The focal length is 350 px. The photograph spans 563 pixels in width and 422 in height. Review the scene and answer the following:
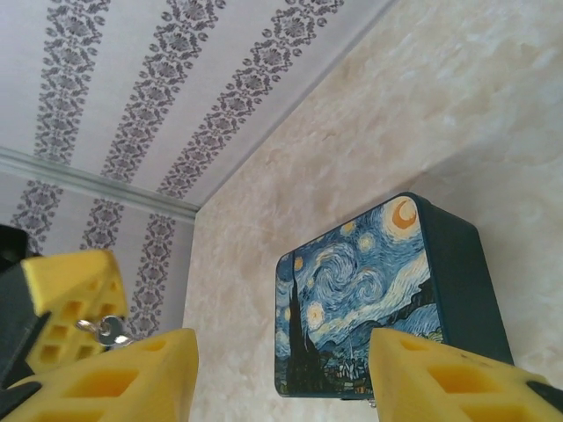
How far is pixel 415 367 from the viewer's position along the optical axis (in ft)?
0.225

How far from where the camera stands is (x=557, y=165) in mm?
233

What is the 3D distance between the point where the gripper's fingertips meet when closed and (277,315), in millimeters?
247

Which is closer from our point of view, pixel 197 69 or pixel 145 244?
pixel 197 69

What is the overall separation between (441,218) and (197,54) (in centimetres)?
47.1

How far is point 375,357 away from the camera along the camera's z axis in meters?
0.088

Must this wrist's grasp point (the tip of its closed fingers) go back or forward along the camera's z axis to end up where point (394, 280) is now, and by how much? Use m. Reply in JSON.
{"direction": "forward", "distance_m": 0.135}

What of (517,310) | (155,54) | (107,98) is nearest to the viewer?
(517,310)

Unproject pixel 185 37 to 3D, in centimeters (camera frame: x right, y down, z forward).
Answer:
(-14.6, -26.9, 52.1)

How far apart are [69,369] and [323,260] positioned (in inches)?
9.44

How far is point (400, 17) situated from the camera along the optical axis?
41.7cm

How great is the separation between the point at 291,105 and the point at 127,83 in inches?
11.29

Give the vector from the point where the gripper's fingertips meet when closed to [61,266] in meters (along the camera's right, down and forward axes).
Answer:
(-0.112, -0.009, 0.080)

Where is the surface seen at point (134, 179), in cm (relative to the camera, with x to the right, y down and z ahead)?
(-35.9, -8.5, 84.0)

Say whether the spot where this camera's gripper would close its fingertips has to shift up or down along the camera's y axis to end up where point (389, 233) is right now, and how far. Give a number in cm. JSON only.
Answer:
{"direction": "up", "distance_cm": 2.2}

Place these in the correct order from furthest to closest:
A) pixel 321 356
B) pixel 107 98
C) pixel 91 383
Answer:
pixel 107 98 → pixel 321 356 → pixel 91 383

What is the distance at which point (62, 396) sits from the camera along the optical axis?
0.199 ft

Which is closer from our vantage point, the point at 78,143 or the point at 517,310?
the point at 517,310

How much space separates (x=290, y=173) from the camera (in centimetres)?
54.1

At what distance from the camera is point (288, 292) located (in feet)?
1.068

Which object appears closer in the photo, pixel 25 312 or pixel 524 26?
pixel 25 312

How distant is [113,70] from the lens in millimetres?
572

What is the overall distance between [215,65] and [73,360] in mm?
503

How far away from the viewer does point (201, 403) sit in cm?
58.2

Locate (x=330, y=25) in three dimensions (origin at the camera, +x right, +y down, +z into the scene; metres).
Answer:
(0.071, -0.277, 0.503)

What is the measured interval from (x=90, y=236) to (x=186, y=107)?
388 mm

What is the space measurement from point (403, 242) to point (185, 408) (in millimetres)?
182
